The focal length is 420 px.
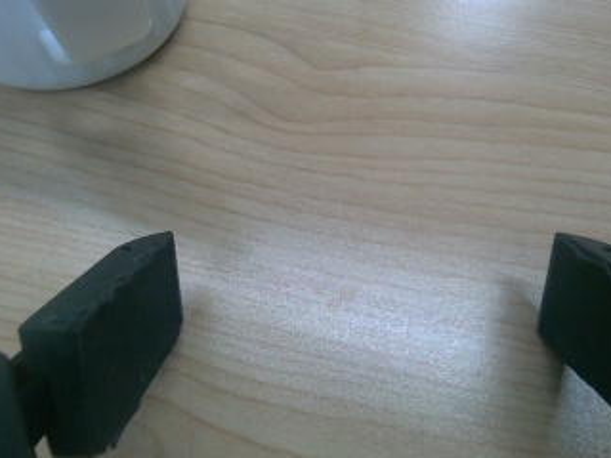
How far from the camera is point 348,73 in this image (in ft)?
0.455

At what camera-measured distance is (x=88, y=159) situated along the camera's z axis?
4.97 inches

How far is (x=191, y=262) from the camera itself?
0.110 m

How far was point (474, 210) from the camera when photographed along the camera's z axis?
11.3cm

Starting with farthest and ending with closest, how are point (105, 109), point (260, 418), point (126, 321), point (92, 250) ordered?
1. point (105, 109)
2. point (92, 250)
3. point (260, 418)
4. point (126, 321)

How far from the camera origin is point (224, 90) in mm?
137

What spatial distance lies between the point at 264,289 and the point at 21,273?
6.3 centimetres

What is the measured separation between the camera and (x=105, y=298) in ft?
0.211

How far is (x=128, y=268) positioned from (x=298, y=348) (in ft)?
0.146

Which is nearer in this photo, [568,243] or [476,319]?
[568,243]

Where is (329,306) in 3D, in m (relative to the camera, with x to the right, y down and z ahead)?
(0.006, 0.019, 0.103)

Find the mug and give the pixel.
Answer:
(54, 37)

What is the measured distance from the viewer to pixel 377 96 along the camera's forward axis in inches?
5.26

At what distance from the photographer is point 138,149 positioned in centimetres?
12.7

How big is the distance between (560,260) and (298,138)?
0.258ft

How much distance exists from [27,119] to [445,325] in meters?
0.140

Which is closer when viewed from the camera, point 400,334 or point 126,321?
point 126,321

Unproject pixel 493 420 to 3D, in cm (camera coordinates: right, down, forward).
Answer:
(4.2, 4.2, 8.9)
